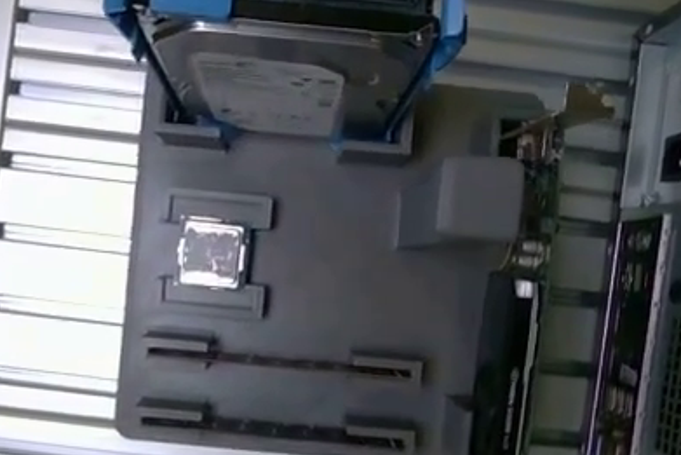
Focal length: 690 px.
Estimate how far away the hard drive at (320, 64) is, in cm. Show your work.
Actual size: about 11.1 cm
Edges: (128, 40), (431, 78)
Apparent size = sqrt((431 - 128)^2 + (78 - 40)^2) = 305 px
Distance = focal length * actual size / apparent size = 690 * 11.1 / 305 = 25.1 cm
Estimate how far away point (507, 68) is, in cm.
37.8
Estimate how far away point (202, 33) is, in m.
0.229
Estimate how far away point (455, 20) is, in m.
0.213
